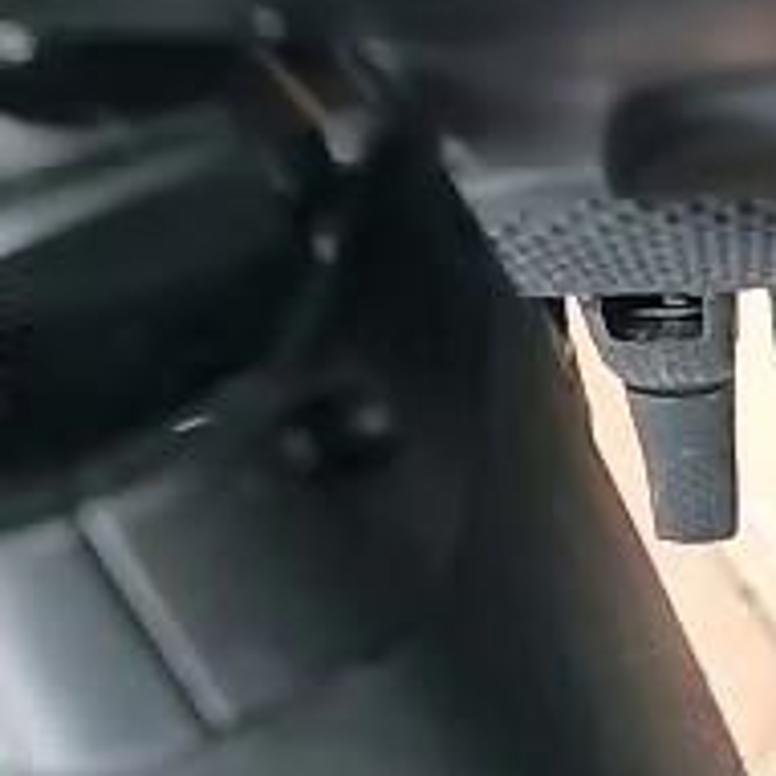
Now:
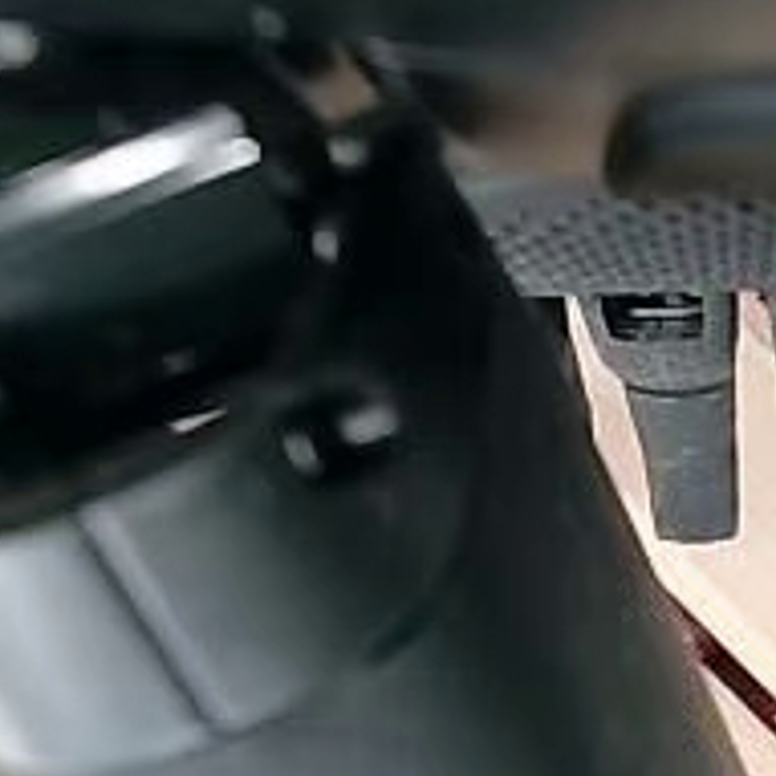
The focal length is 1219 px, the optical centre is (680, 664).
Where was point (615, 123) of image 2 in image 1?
on the gripper
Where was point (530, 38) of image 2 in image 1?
on the gripper
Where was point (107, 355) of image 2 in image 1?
on the gripper
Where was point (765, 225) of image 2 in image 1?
on the gripper
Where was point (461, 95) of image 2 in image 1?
on the gripper
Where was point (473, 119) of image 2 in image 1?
on the gripper
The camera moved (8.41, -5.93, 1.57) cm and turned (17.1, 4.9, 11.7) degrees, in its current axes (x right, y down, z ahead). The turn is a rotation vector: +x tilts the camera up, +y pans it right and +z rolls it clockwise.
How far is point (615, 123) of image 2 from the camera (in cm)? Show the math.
Match in image 1: it moves with the camera, so can't triangulate
Estimated depth ≈ 5.9 cm
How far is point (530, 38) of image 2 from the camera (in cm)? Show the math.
Match in image 1: it moves with the camera, so can't triangulate
Estimated depth ≈ 5.3 cm
